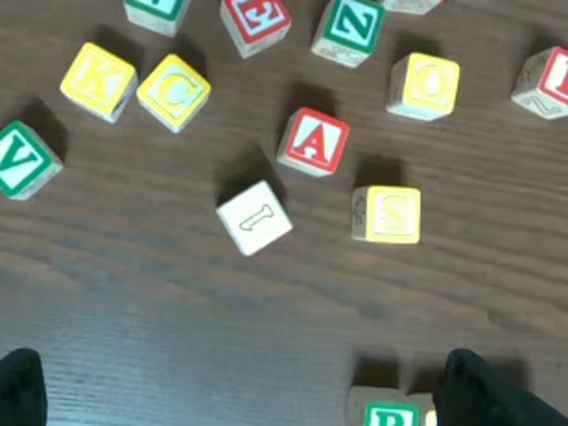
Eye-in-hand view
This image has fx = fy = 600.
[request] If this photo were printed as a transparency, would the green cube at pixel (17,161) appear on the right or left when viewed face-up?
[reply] left
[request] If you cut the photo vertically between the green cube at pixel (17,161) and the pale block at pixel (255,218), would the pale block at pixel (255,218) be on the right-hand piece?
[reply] yes
